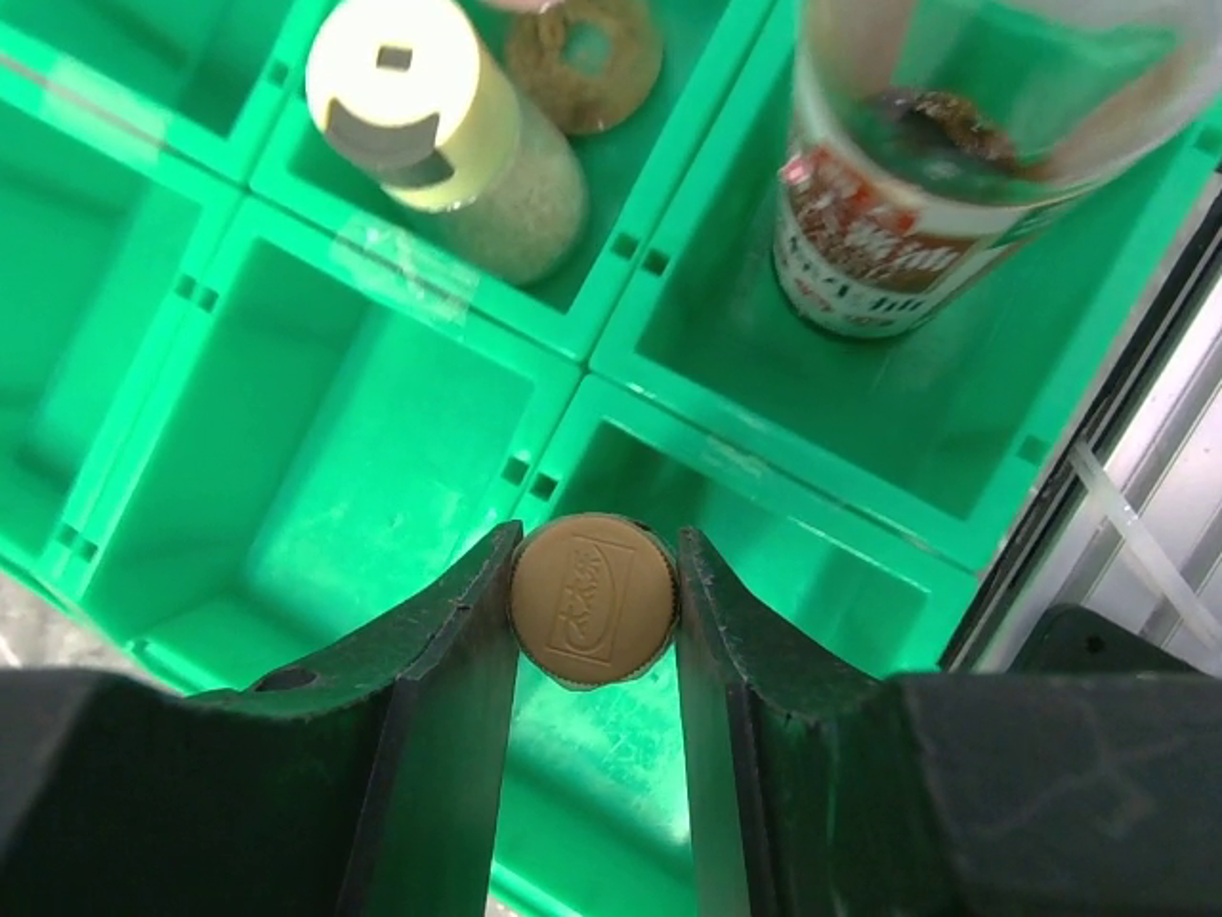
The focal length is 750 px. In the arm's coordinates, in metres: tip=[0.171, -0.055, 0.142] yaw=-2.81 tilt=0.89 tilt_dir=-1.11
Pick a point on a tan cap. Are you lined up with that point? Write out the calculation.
Tan cap: pixel (592, 598)
Where the gripper would land if lowered vertically: (598, 547)
Error right in the picture ~ 0.004 m
Error up in the picture ~ -0.006 m
Picture right, in the arm's axes = (cos(yaw), sin(yaw)) = (cos(-2.81), sin(-2.81)) = (-0.946, -0.326)
Picture up, in the arm's axes = (-sin(yaw), cos(yaw)) = (0.326, -0.946)
Move = error right * picture right + error up * picture up = 0.004 * (-0.946, -0.326) + (-0.006) * (0.326, -0.946) = (-0.006, 0.004) m
New position = tip + move = (0.171, -0.055) + (-0.006, 0.004) = (0.165, -0.051) m
Length of the move = sqrt((-0.006)**2 + 0.004**2) = 0.007 m
Lined up (within 0.02 m)? 0.007 < 0.02, so yes
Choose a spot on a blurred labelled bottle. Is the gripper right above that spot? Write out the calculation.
Blurred labelled bottle: pixel (917, 191)
Where the gripper would land if lowered vertically: (598, 547)
Error right in the picture ~ 0.058 m
Error up in the picture ~ 0.063 m
Picture right, in the arm's axes = (cos(yaw), sin(yaw)) = (cos(-2.81), sin(-2.81)) = (-0.946, -0.326)
Picture up, in the arm's axes = (-sin(yaw), cos(yaw)) = (0.326, -0.946)
Move = error right * picture right + error up * picture up = 0.058 * (-0.946, -0.326) + 0.063 * (0.326, -0.946) = (-0.034, -0.079) m
New position = tip + move = (0.171, -0.055) + (-0.034, -0.079) = (0.137, -0.134) m
Length of the move = sqrt((-0.034)**2 + (-0.079)**2) = 0.086 m
Lined up (within 0.02 m)? 0.086 >= 0.02, so no
